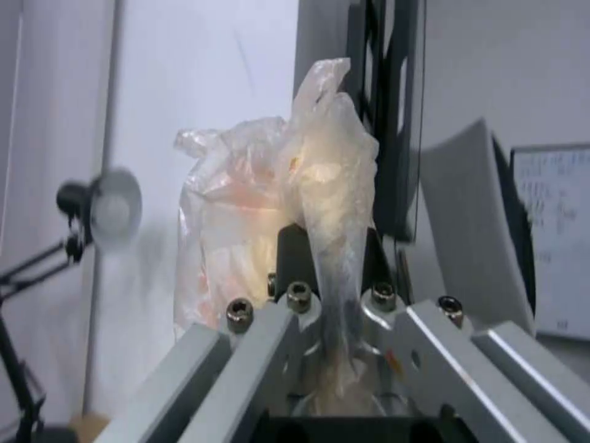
The distance from the surface at column 499, row 111 to the surface at column 98, row 300 is 2.61 metres.
Weighing the surface at column 244, row 213 against the surface at column 499, row 111 for camera distance, the nearer is the surface at column 244, row 213.
From the lens, the surface at column 138, row 360 is about 0.75 metres away.
The 3D distance between the surface at column 244, row 213 and the surface at column 448, row 170 comes to 1.46 metres.
In the comparison between the surface at column 448, row 170 and the surface at column 98, row 300, the closer to the camera is the surface at column 98, row 300.
